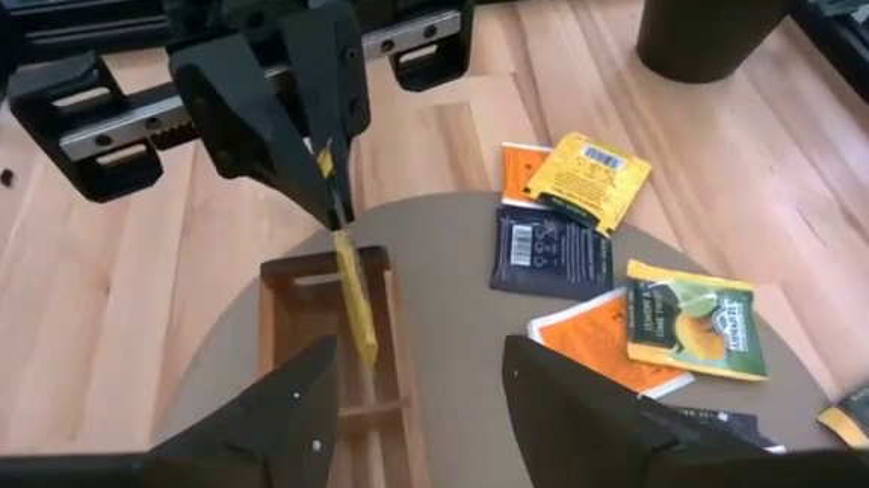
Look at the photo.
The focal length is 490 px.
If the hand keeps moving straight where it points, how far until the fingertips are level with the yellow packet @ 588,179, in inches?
10 inches.

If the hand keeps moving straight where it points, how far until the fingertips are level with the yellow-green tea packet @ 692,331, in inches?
6 inches.

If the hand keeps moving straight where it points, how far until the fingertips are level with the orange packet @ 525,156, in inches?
11 inches.

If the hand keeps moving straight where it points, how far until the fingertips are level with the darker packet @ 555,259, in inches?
8 inches.

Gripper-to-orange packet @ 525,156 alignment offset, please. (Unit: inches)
4 inches to the right, 0 inches up.

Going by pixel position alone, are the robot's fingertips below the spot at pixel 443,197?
Yes.

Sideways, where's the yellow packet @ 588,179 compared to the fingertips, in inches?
5 inches to the right.

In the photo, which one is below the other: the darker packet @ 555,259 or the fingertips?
The fingertips.

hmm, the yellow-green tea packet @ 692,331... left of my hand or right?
Right.

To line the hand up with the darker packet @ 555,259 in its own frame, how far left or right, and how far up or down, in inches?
4 inches to the right, 2 inches down.

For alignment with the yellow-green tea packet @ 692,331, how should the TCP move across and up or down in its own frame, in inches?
7 inches to the right, 3 inches down.

